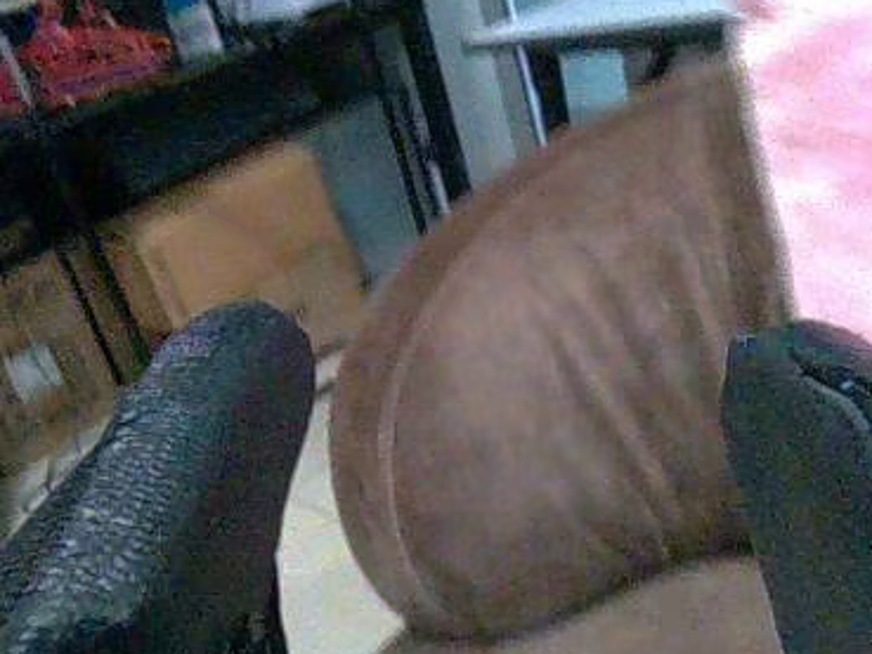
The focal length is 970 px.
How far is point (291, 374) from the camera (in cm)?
9.6
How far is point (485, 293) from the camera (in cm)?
70.0
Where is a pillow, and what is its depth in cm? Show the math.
Pixel: (525, 445)
Edge pixels: (492, 185), (646, 576)
Apparent span = sqrt((646 - 492)^2 + (576 - 185)^2) = 420 px
Real span ≈ 32.3 cm
Depth = focal length * real span / apparent span = 970 * 32.3 / 420 = 74.6 cm
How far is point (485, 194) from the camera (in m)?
0.76
